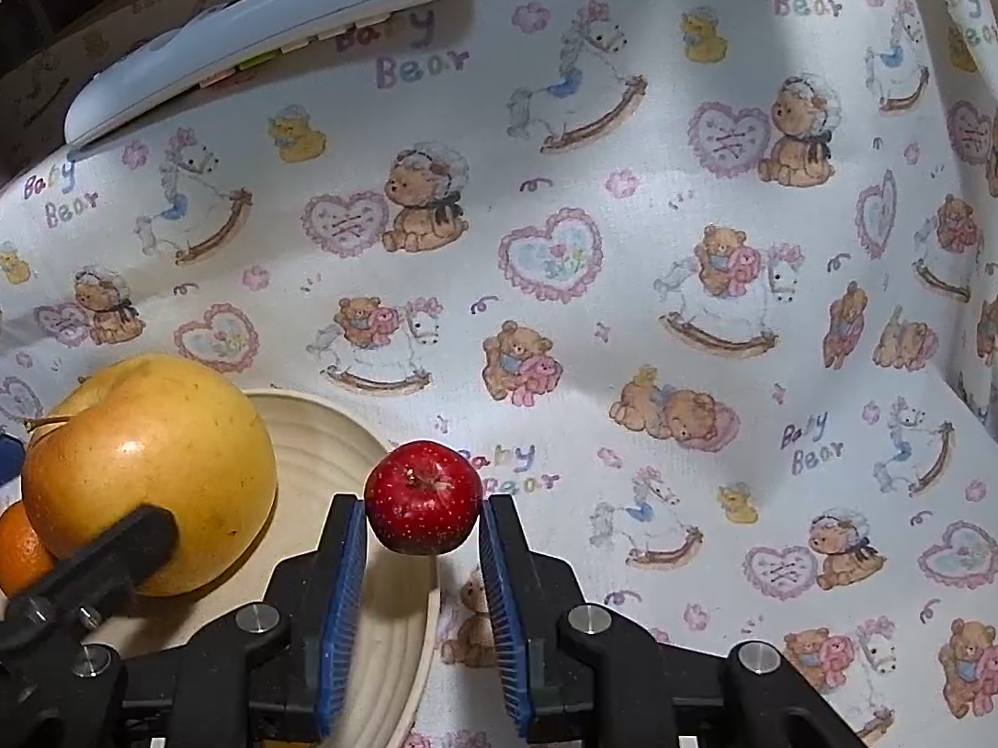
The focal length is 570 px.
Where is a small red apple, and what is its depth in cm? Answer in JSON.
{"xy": [424, 493], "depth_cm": 11.3}
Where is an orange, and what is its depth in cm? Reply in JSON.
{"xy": [16, 551], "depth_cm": 16.1}
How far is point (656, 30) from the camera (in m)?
0.136
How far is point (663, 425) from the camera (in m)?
0.194
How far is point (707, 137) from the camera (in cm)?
15.1
